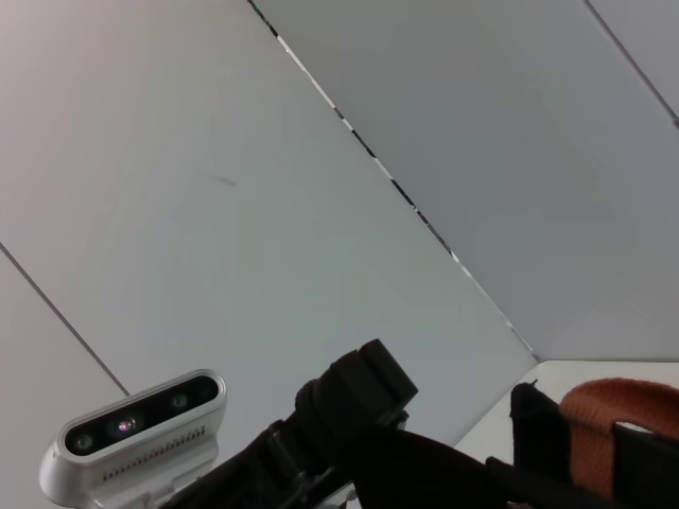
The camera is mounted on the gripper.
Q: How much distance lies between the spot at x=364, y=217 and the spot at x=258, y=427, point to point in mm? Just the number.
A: 283
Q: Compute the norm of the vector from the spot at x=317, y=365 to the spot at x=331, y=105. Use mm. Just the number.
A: 323
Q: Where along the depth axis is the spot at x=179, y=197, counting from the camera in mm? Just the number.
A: 752
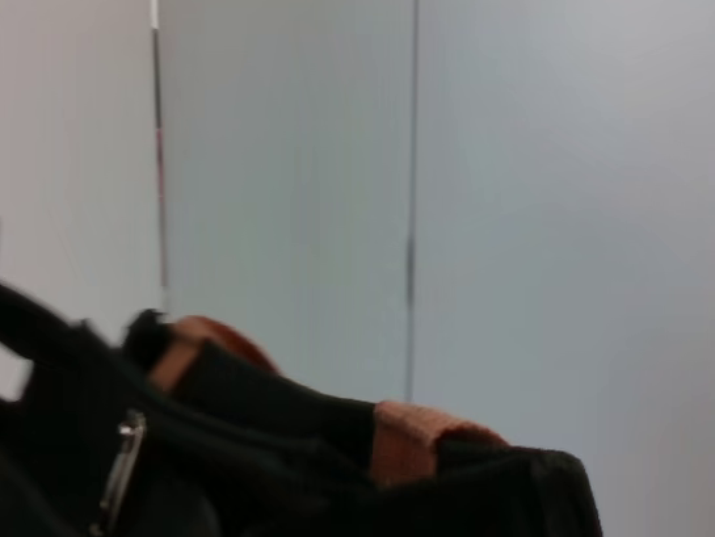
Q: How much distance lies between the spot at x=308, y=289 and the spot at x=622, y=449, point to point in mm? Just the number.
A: 315
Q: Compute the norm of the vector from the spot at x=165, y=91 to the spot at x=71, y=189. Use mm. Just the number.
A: 143
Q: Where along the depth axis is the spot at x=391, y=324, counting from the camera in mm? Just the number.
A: 609
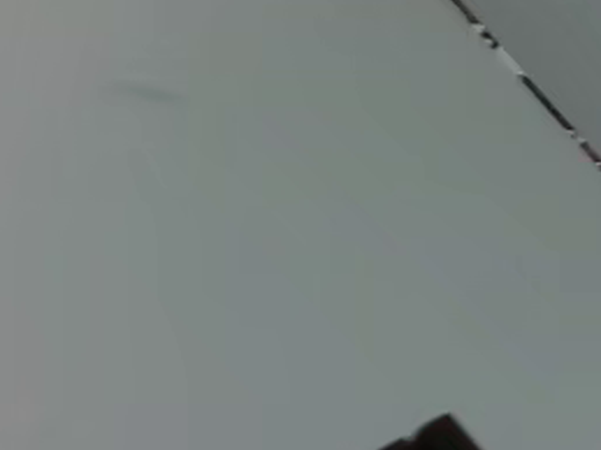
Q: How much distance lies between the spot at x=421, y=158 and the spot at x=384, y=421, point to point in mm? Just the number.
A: 151
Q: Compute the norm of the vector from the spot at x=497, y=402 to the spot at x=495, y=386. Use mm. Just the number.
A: 9
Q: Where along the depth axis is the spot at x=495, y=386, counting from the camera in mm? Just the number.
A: 794
